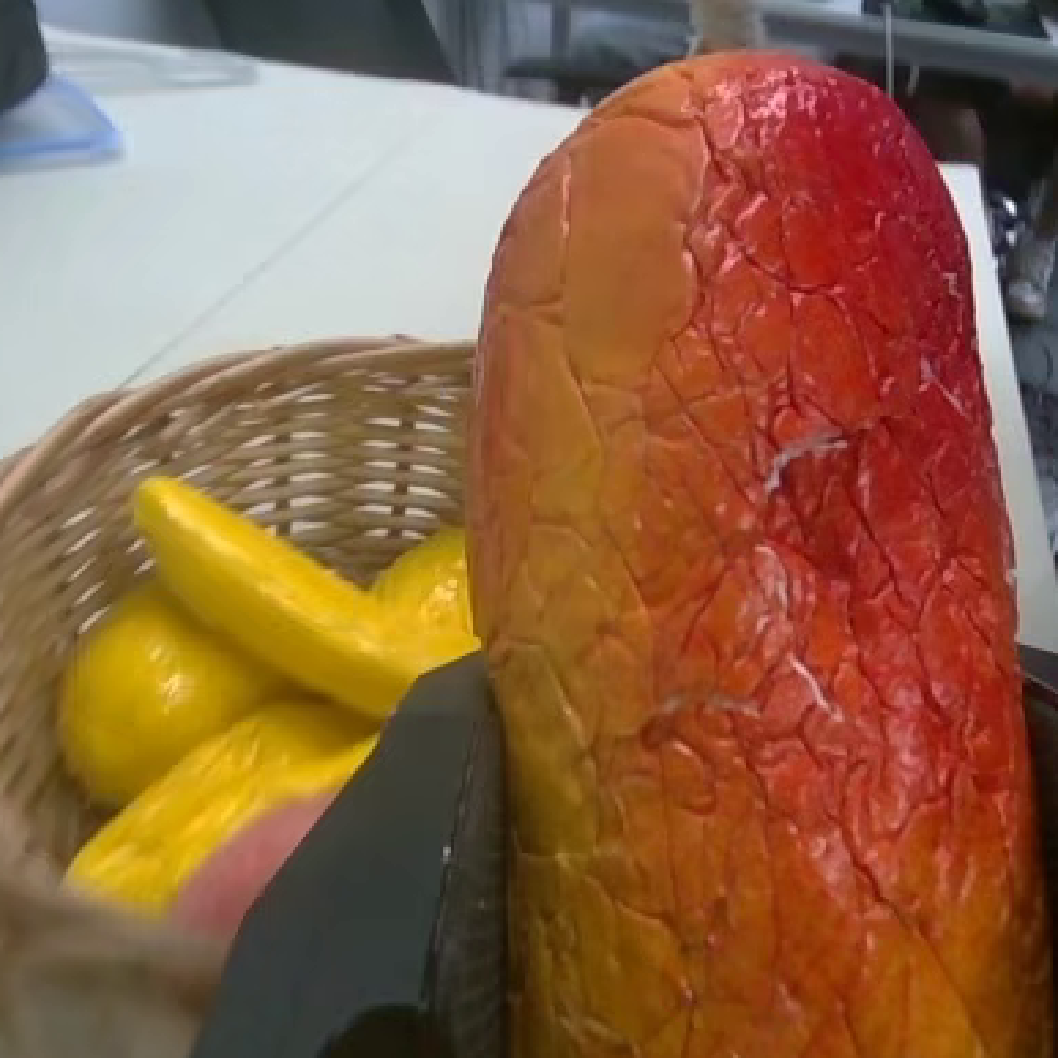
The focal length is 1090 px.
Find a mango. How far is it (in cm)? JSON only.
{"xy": [766, 673], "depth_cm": 6.9}
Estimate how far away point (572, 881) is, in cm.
7.0
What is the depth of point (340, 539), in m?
0.30
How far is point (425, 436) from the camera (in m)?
0.30
